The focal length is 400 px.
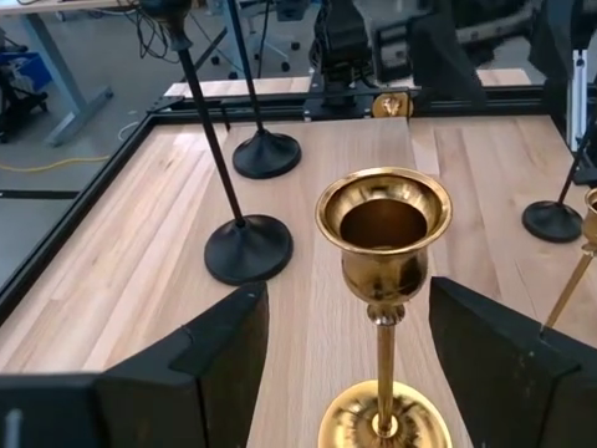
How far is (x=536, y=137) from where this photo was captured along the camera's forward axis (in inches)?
24.86

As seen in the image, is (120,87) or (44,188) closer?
(44,188)

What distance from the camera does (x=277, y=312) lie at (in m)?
0.274

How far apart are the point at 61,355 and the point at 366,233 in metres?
0.457

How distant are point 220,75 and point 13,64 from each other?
1.451 meters

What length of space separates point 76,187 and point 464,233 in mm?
2356

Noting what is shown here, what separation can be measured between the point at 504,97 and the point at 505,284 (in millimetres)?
419

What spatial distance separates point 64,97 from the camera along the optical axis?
10.315ft

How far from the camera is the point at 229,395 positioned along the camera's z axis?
72mm

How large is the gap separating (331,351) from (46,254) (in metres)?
0.482

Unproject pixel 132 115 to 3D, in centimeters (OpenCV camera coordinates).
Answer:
(-117.6, -77.2, 290.5)

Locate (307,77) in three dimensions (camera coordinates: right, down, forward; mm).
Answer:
(21, -316, 873)

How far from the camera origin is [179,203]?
0.620 metres

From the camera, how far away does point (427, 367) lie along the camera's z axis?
23.2cm

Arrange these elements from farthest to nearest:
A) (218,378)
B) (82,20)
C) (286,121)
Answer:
(82,20)
(286,121)
(218,378)

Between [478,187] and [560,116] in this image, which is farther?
[560,116]

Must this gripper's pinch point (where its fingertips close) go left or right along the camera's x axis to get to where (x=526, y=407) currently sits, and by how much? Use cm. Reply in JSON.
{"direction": "right", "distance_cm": 2.3}

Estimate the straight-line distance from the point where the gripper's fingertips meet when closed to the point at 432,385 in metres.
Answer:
0.149

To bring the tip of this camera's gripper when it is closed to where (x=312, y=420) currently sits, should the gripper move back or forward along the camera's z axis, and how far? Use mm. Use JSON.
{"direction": "forward", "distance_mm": 110}

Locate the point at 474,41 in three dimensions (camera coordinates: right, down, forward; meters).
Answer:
(0.142, -0.147, 0.318)

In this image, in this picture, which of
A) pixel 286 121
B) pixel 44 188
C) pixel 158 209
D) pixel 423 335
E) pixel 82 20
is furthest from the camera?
pixel 82 20

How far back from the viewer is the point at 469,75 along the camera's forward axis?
0.284 m

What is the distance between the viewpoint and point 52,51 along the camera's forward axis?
2666 millimetres

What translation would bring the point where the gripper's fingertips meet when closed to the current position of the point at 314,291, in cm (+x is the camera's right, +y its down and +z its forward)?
(-0.4, 2.7, 17.3)

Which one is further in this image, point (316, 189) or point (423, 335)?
point (316, 189)

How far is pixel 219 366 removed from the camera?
0.217ft

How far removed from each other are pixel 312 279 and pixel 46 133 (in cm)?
316.6
